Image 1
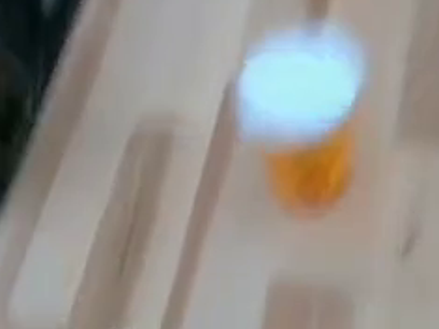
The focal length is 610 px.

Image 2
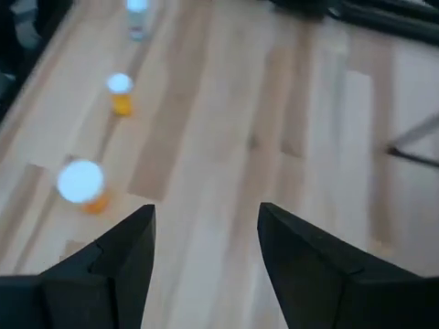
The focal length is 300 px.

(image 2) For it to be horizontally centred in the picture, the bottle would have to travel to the right.
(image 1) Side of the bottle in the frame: right.
